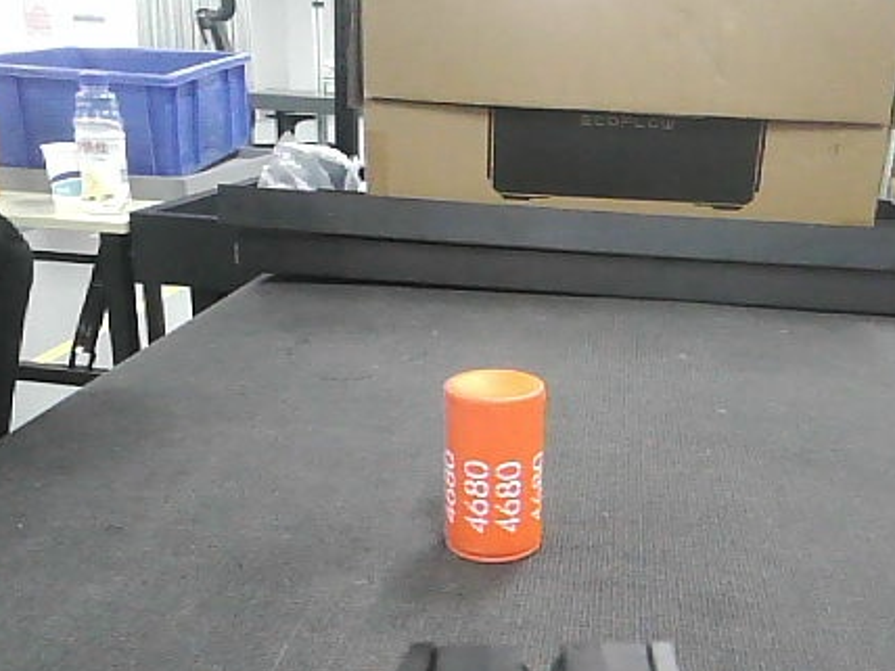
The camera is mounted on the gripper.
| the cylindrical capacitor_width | 1.7 inches |
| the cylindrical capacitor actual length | 3.4 inches |
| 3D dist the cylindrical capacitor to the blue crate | 50.3 inches |
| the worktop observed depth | 18.1 inches |
